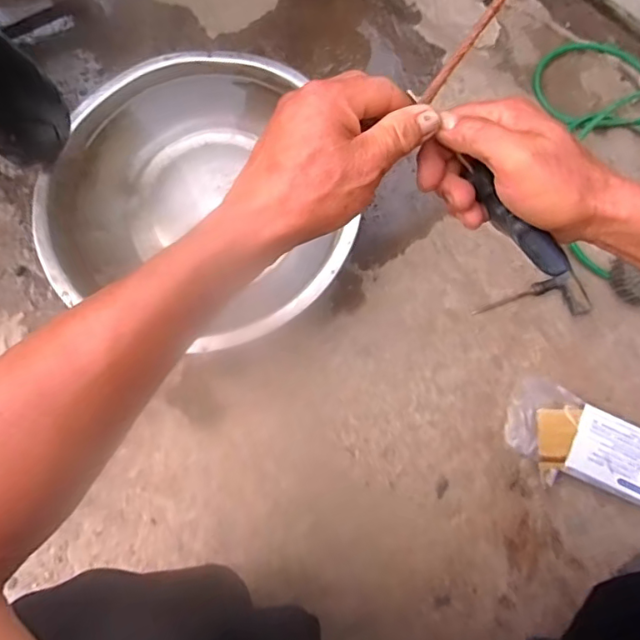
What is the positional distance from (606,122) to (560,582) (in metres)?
0.60

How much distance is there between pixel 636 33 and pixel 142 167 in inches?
30.22

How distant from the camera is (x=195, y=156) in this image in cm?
69.9

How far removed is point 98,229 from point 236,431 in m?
0.31

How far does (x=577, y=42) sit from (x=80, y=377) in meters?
0.81

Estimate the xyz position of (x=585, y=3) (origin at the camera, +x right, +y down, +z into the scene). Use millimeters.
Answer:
(420, -500, 749)

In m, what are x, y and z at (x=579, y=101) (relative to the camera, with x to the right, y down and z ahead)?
(0.387, -0.327, 0.725)

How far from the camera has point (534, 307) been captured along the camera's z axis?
666mm

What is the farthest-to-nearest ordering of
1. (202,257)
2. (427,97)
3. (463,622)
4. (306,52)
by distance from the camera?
(306,52)
(463,622)
(427,97)
(202,257)

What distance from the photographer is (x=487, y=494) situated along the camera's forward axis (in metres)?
0.65

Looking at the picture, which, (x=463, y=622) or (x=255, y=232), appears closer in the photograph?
(x=255, y=232)

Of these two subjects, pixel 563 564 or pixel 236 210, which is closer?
pixel 236 210

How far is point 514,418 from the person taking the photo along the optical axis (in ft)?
2.07

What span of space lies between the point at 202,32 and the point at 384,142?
24.40 inches

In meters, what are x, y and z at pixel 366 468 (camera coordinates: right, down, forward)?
(0.059, 0.173, 0.660)

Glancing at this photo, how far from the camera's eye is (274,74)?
2.100ft

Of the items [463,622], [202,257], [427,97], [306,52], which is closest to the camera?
[202,257]

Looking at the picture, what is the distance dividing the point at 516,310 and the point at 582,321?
83mm

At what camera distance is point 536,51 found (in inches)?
28.66

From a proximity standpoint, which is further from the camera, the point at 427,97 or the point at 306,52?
the point at 306,52

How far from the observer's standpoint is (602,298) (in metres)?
0.65

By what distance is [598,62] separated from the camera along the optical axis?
715 millimetres

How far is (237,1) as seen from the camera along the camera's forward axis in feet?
2.50
